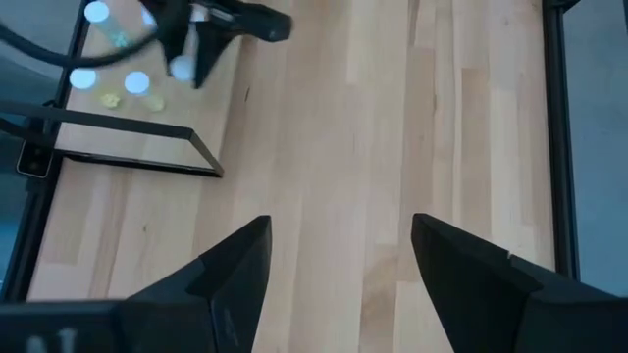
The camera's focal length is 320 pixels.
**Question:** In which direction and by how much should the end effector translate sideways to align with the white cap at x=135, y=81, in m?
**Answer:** Should be 0.209 m to the left.

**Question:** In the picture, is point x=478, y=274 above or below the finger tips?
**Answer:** Point x=478, y=274 appears below the finger tips in the picture.

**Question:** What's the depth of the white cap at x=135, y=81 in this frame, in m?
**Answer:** Around 0.350 m.

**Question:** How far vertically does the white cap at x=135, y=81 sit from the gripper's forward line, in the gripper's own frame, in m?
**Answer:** It's 0.029 m up.

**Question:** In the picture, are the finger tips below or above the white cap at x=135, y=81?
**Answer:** The finger tips appear below the white cap at x=135, y=81 in the picture.

